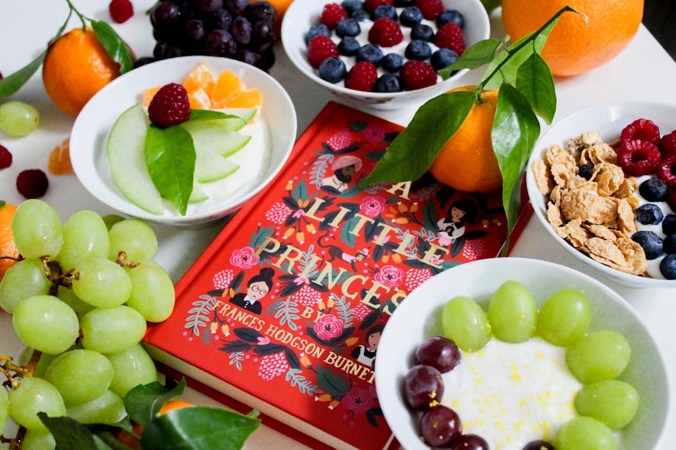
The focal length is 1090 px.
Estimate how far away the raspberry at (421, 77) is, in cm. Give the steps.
Opposite edges: (400, 75), (437, 75)
Physical size ≈ 2.3 cm
Size in the image = 437 - 400 = 37 px
Depth = focal length × physical size / size in the image = 1090 × 2.3 / 37 = 67.8 cm
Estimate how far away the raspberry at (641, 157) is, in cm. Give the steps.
Opposite edges: (616, 157), (661, 157)
Physical size ≈ 2.6 cm
Size in the image = 661 - 616 = 45 px
Depth = focal length × physical size / size in the image = 1090 × 2.6 / 45 = 63.0 cm
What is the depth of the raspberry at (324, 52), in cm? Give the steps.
Opposite edges: (308, 61), (336, 44)
Physical size ≈ 2.1 cm
Size in the image = √((336 - 308)² + (61 - 44)²) = 33 px
Depth = focal length × physical size / size in the image = 1090 × 2.1 / 33 = 69.4 cm
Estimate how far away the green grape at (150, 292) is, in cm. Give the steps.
Opposite edges: (152, 260), (152, 323)
Physical size ≈ 3.4 cm
Size in the image = 323 - 260 = 63 px
Depth = focal length × physical size / size in the image = 1090 × 3.4 / 63 = 58.8 cm
